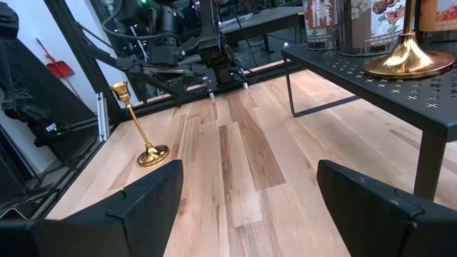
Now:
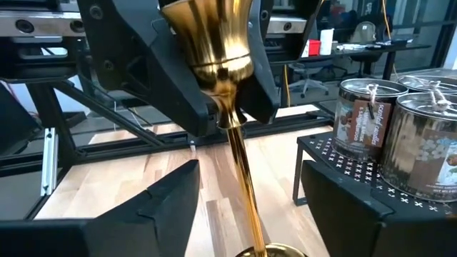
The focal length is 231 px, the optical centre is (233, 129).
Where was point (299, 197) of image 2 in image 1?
[296, 111]
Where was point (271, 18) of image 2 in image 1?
out of view
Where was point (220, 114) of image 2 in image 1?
moved
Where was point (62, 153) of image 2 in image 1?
[111, 113]
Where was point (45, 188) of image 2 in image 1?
[102, 136]
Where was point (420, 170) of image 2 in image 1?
[357, 29]
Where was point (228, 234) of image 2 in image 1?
[233, 142]
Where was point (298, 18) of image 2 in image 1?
out of view
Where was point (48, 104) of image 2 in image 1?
[94, 73]
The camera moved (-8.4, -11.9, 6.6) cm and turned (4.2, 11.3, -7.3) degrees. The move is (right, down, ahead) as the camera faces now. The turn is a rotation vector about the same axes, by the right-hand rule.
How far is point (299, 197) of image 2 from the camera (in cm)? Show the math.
Same point in image 1: (296, 111)
Lens distortion: small
Corrected for the turn = (296, 111) rotated by (-4.2, -11.3, 7.3) degrees = (250, 133)
Shift in y = 133 - 197 = -64 px
Pixels from centre = 133 - 129 = 4 px
Depth = (focal length * move down - pixels from centre * move ahead) / shift = (231 * (-11.9) - 4 * 6.6) / (-64) = (-2748.9 - 26.4) / (-64) = -2775.3 / (-64) = 43.4 cm
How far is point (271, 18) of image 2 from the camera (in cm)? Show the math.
Same point in image 1: out of view, so can't triangulate
Estimated depth: about 15.1 cm
